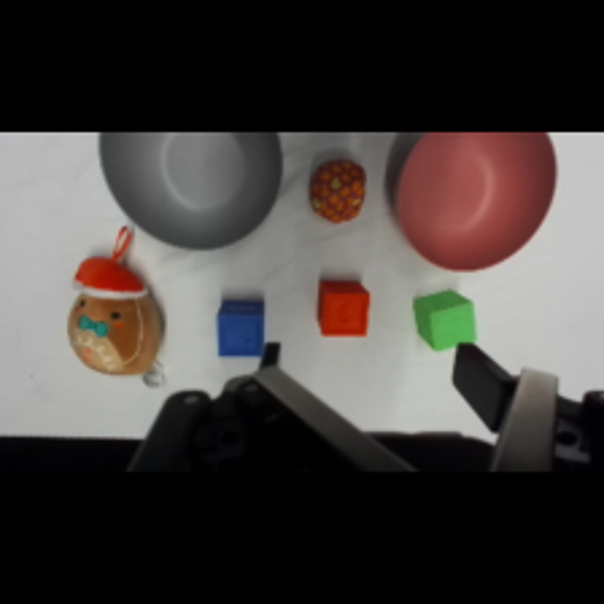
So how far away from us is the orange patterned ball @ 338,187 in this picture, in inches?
13.5in
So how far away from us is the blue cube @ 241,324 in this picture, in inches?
15.4in
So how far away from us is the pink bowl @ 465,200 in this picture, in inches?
16.0in
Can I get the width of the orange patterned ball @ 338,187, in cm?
5.5cm
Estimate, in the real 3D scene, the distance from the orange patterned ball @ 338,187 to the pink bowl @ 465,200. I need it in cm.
17.7cm
